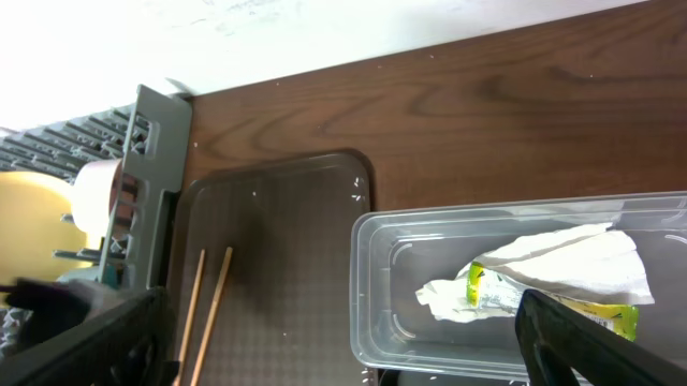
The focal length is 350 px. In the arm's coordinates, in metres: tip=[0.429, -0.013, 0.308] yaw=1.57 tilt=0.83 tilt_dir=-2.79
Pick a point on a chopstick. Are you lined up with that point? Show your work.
Chopstick: pixel (228, 253)
Where the gripper would land if it went straight down: (442, 316)
Error right in the picture: about -0.280 m
Error up in the picture: about 0.078 m
Picture right, in the arm's axes = (cos(yaw), sin(yaw)) = (cos(1.57), sin(1.57)) = (0.001, 1.000)
Picture up, in the arm's axes = (-sin(yaw), cos(yaw)) = (-1.000, 0.001)
Move = error right * picture right + error up * picture up = -0.280 * (0.001, 1.000) + 0.078 * (-1.000, 0.001) = (-0.078, -0.280) m
Target = tip + move = (0.429, -0.013) + (-0.078, -0.280) = (0.351, -0.293) m
Distance to move = sqrt((-0.078)^2 + (-0.280)^2) = 0.291 m
Lined up (within 0.02 m)? 0.291 >= 0.02, so no
